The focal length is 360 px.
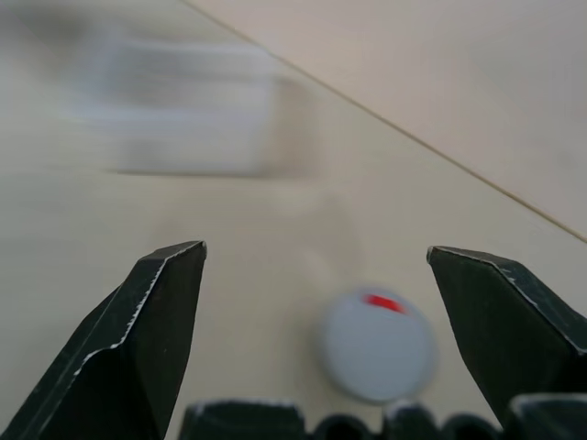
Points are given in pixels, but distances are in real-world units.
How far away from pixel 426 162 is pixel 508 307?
197 millimetres

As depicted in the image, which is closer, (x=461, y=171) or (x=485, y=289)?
(x=485, y=289)

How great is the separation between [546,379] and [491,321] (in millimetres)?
15

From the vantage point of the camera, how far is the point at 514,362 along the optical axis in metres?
0.069

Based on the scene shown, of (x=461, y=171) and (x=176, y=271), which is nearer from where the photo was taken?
(x=176, y=271)

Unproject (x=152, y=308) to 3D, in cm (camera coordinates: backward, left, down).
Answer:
(-6.6, 2.5, 1.6)

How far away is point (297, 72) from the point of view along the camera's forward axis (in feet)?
0.957

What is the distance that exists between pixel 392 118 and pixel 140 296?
0.248m

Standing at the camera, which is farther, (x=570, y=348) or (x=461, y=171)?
(x=461, y=171)

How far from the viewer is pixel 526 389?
66 millimetres

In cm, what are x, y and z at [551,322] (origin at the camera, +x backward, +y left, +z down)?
(-6.1, -4.4, 1.7)

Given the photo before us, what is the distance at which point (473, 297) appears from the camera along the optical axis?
81mm

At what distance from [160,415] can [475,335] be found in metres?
0.068

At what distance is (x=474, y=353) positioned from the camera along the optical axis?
8.1 centimetres

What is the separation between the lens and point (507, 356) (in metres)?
0.070

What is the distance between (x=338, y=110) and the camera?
0.892 feet

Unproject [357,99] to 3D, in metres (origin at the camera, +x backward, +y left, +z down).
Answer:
(-0.279, -0.052, -0.093)

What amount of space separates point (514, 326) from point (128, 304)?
2.80 inches

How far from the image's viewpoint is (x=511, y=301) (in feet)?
0.225

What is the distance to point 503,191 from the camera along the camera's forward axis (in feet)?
0.797
